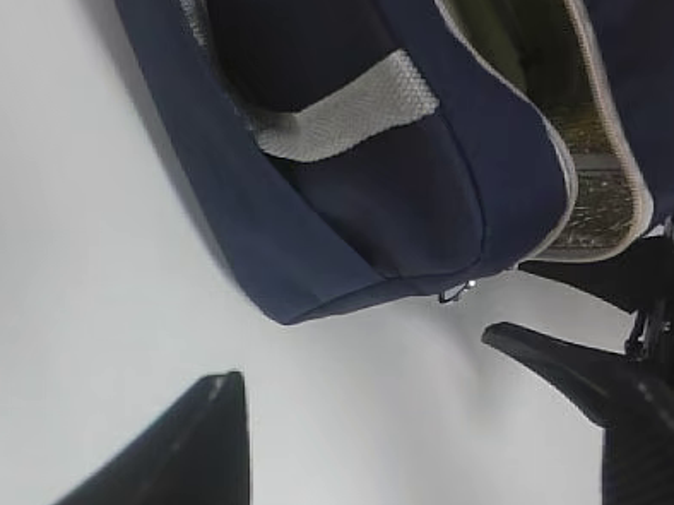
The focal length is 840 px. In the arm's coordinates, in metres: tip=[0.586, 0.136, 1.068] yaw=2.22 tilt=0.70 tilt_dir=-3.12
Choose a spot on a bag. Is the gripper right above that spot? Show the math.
Bag: pixel (438, 55)
Spot straight below the gripper: (114, 391)
Error right in the image ~ 0.057 m
Error up in the image ~ 0.103 m
Image right, in the arm's axes = (cos(yaw), sin(yaw)) = (cos(2.22), sin(2.22)) = (-0.605, 0.797)
Image up, in the arm's axes = (-sin(yaw), cos(yaw)) = (-0.797, -0.605)
Move = error right * image right + error up * image up = 0.057 * (-0.605, 0.797) + 0.103 * (-0.797, -0.605) = (-0.117, -0.017) m
Target = tip + move = (0.586, 0.136) + (-0.117, -0.017) = (0.469, 0.119) m
Length of the move = sqrt((-0.117)**2 + (-0.017)**2) = 0.118 m
Lined up (within 0.02 m)? 0.118 >= 0.02, so no
